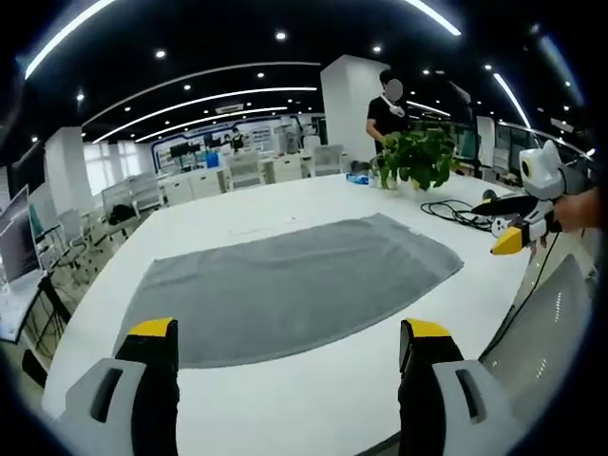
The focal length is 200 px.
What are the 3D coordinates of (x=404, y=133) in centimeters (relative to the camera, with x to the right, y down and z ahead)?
(43.5, -40.1, 66.6)

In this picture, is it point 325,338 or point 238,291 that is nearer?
point 325,338

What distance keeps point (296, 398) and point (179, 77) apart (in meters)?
4.502

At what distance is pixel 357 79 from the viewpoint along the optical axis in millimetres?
2609

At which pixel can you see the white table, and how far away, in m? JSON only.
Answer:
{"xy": [313, 404], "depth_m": 0.163}

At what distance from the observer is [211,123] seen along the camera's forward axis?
5.323 metres

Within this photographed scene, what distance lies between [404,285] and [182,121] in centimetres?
719.1

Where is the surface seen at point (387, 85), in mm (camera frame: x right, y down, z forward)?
(794, -1297, 1296)

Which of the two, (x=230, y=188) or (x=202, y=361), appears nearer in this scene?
(x=202, y=361)

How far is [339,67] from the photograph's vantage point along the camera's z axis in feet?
8.849

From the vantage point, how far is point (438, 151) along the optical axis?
0.589 m

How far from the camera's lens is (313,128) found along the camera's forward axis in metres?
5.662

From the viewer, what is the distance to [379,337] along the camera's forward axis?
0.774 ft

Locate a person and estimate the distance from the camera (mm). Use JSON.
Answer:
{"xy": [388, 109], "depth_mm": 1341}

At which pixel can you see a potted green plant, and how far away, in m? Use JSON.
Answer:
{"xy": [418, 157], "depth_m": 0.623}

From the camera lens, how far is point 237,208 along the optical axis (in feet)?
2.679

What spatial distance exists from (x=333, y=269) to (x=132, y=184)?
297.1cm

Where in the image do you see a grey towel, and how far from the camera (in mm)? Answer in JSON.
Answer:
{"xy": [294, 280], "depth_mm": 372}

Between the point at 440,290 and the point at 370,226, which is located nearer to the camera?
the point at 440,290

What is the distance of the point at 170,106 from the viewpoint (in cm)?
371.6

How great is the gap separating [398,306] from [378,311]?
36mm
